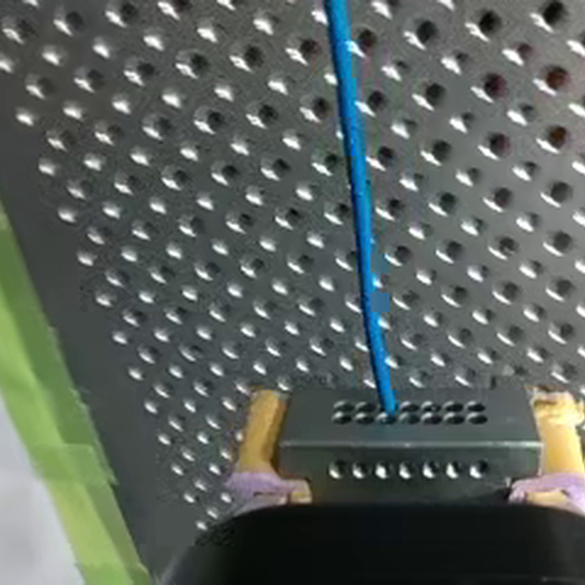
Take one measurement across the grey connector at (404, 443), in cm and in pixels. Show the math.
Actual size ≈ 4.1 cm
Edges: (274, 443), (542, 443)
Apparent size = 542 - 274 = 268 px
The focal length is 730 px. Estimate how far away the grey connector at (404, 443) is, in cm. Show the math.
Distance = focal length · actual size / apparent size = 730 · 4.1 / 268 = 11.2 cm
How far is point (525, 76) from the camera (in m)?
0.239
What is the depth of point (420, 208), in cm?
27.0
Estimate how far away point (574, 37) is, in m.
0.230
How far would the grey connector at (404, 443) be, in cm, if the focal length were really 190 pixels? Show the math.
Distance = focal length · actual size / apparent size = 190 · 4.1 / 268 = 2.9 cm
